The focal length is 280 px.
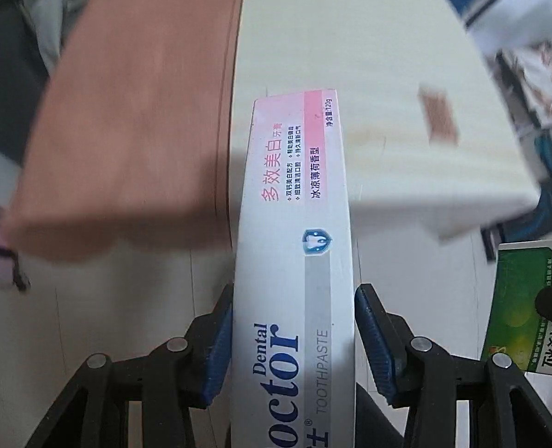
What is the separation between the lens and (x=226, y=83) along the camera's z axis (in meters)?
0.250

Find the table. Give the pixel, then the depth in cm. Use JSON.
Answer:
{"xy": [365, 40], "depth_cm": 28.0}

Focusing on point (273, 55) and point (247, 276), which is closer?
point (247, 276)

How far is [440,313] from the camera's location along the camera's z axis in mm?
885

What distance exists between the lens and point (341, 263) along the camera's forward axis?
0.328 ft

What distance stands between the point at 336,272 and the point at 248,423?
0.065 metres

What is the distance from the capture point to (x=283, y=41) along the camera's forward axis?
0.266 m

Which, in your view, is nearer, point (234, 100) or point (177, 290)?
point (234, 100)

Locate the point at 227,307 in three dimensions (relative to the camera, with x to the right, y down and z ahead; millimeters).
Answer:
(-18, 30, 100)

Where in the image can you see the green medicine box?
[519,295]

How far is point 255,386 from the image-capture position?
0.088m

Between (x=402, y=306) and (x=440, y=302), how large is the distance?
170mm

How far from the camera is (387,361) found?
0.070 m

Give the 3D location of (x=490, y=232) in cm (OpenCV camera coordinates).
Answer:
(88.0, 4.4, 92.8)

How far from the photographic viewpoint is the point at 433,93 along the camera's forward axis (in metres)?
0.280

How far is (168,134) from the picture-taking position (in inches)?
9.31

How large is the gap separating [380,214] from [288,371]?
0.716 ft

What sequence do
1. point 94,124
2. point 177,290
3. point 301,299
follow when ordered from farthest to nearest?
point 177,290 → point 94,124 → point 301,299
